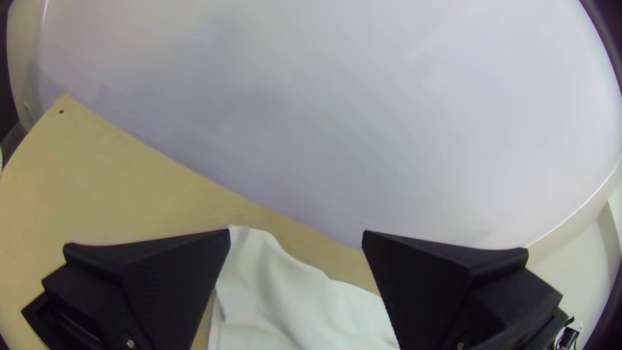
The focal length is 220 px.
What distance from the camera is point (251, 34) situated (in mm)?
232

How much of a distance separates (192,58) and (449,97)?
0.374 meters

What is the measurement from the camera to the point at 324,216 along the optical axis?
50.2 cm

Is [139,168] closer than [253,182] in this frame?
Yes

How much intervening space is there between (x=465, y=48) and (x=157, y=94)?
47.0 centimetres

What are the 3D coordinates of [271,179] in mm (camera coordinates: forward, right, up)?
(423, -44, 0)

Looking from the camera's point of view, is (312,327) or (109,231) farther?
(312,327)

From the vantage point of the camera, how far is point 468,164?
33.8cm

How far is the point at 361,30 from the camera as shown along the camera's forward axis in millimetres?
214

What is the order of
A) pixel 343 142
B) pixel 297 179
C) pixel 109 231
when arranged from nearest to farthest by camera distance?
1. pixel 109 231
2. pixel 343 142
3. pixel 297 179

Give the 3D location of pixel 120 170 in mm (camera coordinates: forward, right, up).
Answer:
(187, -187, 9)

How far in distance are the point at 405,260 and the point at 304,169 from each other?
332 mm

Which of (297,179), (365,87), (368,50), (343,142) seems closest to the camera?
(368,50)

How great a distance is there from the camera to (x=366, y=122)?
31.4 cm

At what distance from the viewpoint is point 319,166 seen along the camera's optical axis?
1.282 ft

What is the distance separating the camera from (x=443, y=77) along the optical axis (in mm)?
235

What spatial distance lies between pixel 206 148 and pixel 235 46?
0.195 meters

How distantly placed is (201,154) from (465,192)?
565mm

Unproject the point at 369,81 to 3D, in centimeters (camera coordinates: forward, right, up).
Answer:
(26.4, 9.8, 12.9)

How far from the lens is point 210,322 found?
172mm

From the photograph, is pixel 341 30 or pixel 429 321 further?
pixel 341 30

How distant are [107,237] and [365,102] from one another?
34.9 centimetres

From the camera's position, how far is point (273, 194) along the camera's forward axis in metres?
0.456
